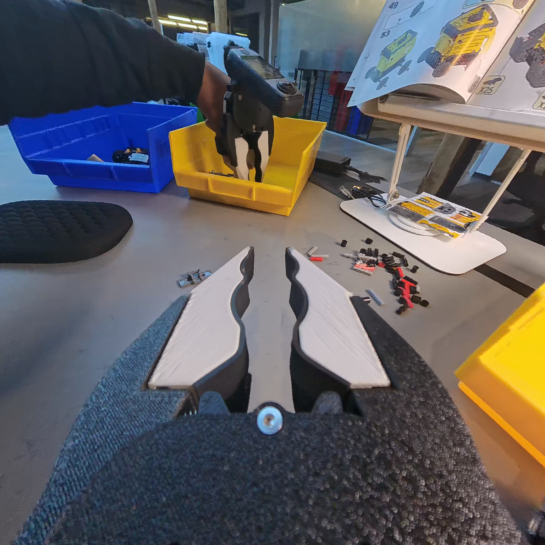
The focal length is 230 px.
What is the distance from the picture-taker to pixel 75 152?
1.483ft

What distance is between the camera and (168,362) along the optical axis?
68mm

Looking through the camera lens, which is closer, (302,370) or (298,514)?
(298,514)

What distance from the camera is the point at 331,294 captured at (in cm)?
9.6

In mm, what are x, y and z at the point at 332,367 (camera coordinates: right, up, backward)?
(18, -28, -67)

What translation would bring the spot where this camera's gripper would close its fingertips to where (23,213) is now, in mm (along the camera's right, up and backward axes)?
(-329, 64, -150)

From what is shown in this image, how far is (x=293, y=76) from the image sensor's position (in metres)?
4.735

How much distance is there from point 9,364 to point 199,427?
22.9cm

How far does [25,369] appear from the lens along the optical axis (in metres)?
0.175

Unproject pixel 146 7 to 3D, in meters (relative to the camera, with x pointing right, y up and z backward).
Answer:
(-2.647, 5.565, -4.807)

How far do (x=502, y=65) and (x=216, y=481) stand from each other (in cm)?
40.1

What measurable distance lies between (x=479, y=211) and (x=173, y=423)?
9.456ft

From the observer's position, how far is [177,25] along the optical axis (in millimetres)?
4914

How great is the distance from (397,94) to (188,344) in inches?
15.35

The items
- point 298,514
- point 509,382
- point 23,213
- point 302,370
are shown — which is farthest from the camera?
point 23,213

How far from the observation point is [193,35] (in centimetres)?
358.0

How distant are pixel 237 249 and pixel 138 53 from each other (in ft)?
0.877

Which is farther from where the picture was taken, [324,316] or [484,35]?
[484,35]

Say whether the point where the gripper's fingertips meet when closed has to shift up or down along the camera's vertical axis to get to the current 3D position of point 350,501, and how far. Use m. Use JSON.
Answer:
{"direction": "down", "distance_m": 0.055}

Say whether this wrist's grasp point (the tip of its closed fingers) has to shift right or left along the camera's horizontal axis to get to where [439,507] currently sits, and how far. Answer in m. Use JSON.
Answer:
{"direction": "right", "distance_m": 0.029}

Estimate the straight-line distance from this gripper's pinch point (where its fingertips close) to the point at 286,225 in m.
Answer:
0.222

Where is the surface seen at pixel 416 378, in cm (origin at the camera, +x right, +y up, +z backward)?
(4.1, -3.0, -6.4)

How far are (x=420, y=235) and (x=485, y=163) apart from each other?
3686mm

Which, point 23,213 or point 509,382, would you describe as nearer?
point 509,382

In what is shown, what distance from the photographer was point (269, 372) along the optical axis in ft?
0.608

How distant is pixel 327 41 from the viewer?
13.299ft

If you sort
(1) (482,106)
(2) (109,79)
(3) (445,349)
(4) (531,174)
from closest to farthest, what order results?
(3) (445,349) < (1) (482,106) < (2) (109,79) < (4) (531,174)
